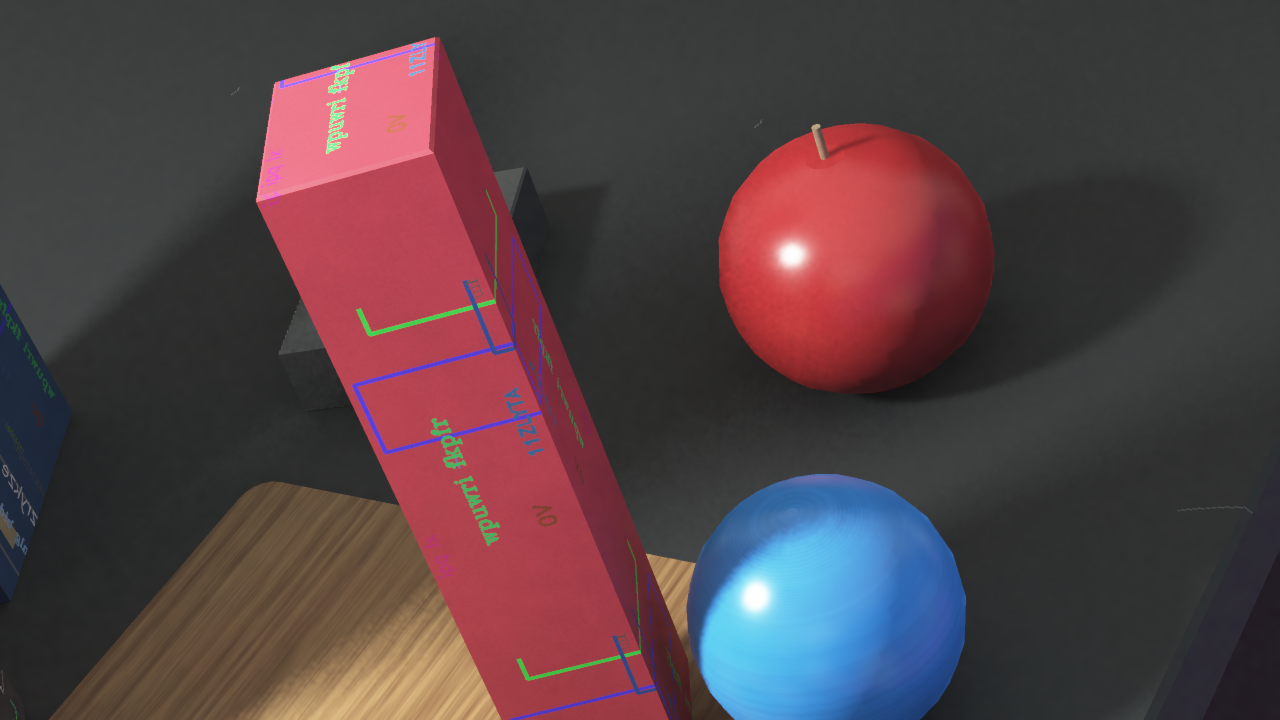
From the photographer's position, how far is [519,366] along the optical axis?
1.709 feet

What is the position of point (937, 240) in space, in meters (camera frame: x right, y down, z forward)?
(0.080, -0.032, 0.662)

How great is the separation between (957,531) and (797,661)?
0.106m

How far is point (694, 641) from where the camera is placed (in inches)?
22.88

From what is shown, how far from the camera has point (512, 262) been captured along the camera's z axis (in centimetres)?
54.0

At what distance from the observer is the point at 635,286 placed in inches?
30.67

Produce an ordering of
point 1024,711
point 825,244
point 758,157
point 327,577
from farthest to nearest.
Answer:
point 758,157 → point 327,577 → point 825,244 → point 1024,711

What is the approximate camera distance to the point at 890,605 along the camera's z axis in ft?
1.832

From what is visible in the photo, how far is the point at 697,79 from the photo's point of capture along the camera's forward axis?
2.839 feet

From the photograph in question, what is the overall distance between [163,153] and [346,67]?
0.430 m

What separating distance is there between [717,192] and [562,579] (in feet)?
0.896

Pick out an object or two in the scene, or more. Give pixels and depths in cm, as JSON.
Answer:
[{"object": "ball", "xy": [826, 605], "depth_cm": 55.6}]

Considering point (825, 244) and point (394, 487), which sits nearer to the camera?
point (394, 487)

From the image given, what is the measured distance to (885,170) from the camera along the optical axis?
66.6cm

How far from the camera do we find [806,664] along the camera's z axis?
0.558 meters

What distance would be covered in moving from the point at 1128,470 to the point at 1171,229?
10.3cm

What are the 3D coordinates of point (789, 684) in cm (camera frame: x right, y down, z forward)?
(3.4, 7.4, 56.0)

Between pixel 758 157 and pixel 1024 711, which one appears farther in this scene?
pixel 758 157
